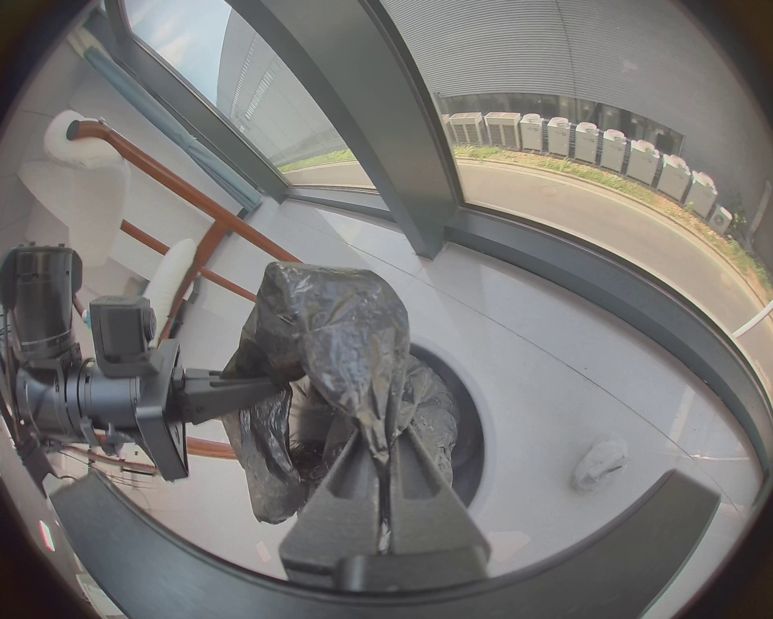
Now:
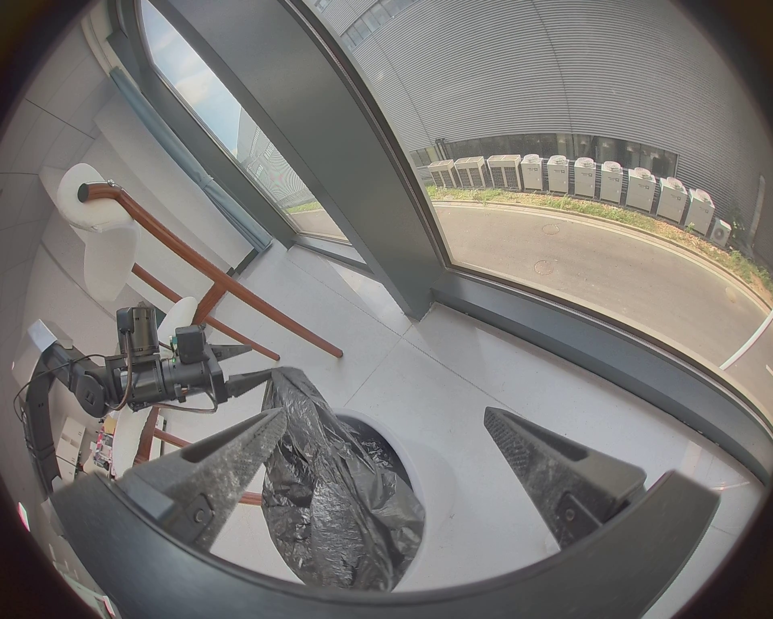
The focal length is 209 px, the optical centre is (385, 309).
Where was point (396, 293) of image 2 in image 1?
[411, 230]
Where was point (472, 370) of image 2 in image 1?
[491, 306]
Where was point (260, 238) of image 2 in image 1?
[249, 196]
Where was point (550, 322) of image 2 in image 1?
[567, 259]
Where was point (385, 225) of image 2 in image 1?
[405, 154]
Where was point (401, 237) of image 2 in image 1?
[419, 168]
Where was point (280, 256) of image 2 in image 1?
[272, 211]
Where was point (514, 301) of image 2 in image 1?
[531, 238]
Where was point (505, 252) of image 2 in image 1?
[524, 188]
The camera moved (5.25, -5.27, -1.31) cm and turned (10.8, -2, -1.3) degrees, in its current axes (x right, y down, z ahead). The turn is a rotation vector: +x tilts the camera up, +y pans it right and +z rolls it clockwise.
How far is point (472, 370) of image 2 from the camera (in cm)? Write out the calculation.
Same point in image 1: (491, 306)
Lens distortion: small
Corrected for the turn = (491, 306) rotated by (-10.8, 2, 1.3) degrees = (502, 349)
Disparity in x = 502 - 472 = 30 px
Pixels from centre = 502 - 385 = 117 px
Depth = (focal length * move right - pixels from centre * move ahead) / disparity = (209 * 5.25 - 117 * (-1.31)) / 30 = (1097.25 - (-153.27)) / 30 = 1250.52 / 30 = 41.7 cm
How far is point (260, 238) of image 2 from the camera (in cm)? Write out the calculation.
Same point in image 1: (249, 196)
Lens distortion: too large to triangulate
Depth by eye: about 198.5 cm
